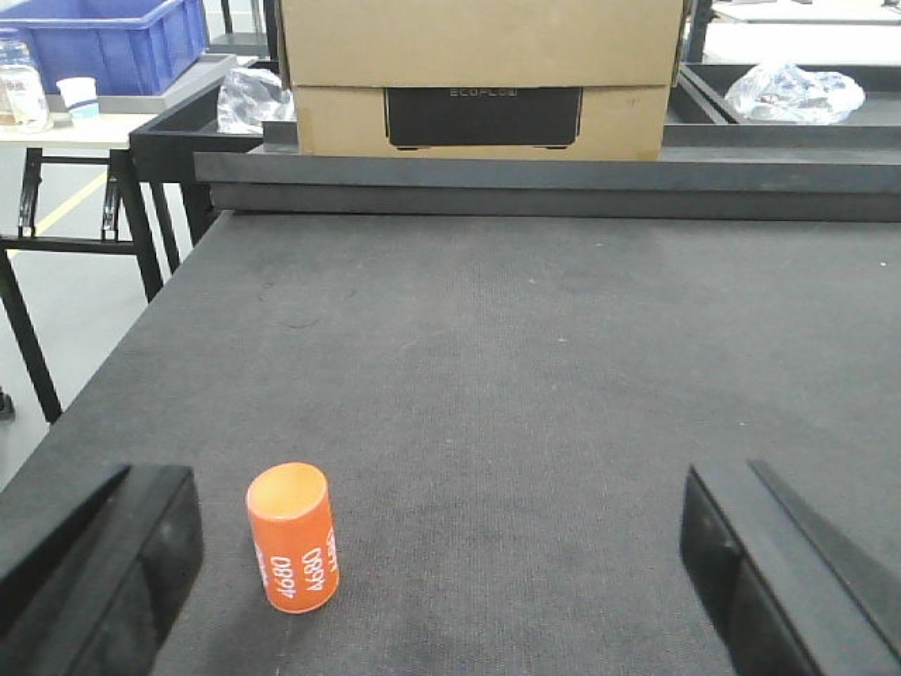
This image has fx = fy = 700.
real length of the orange cylinder near (x=289, y=507)? [centimetres]

8.8 centimetres

Is the orange cylinder near (x=289, y=507)'s width bigger than 8.7 centimetres?

No

What's the straight distance from the orange cylinder near (x=289, y=507) over to the cardboard box near (x=396, y=78)? [centimetres]

59.4 centimetres

